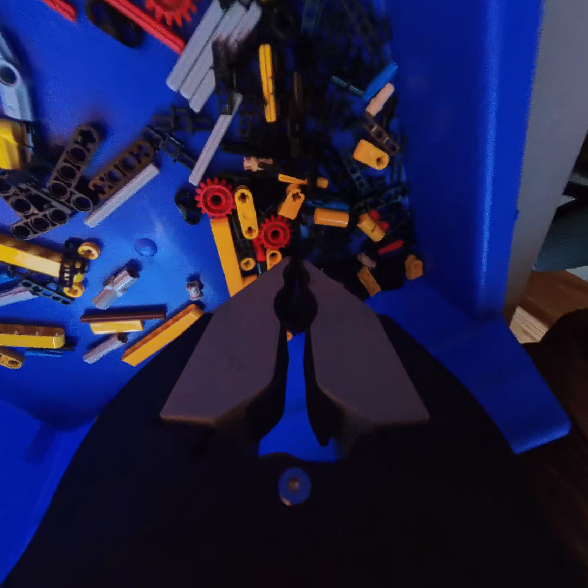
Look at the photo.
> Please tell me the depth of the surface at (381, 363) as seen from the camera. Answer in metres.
In camera coordinates, the surface at (381, 363) has a depth of 0.078 m.
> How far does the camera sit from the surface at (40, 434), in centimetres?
In camera coordinates, the surface at (40, 434) has a depth of 18.5 cm.
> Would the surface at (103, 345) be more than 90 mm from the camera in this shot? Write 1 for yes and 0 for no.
1
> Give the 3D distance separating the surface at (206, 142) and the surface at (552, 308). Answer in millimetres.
The estimated distance from the surface at (552, 308) to the surface at (206, 142) is 764 mm.
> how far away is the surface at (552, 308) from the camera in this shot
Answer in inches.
The camera is separated from the surface at (552, 308) by 23.5 in.
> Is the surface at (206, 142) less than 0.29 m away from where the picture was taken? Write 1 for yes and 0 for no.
1
